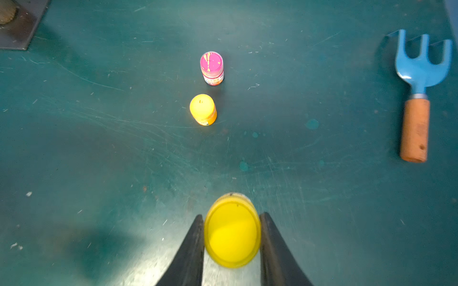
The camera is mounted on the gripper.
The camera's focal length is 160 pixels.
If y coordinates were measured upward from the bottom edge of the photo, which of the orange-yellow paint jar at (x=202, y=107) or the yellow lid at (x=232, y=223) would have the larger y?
the orange-yellow paint jar
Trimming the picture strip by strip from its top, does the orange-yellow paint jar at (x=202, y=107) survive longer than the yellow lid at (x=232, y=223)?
no
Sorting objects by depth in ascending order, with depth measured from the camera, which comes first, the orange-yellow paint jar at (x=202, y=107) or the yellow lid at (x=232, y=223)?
the yellow lid
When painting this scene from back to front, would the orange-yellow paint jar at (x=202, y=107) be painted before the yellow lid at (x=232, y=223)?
yes
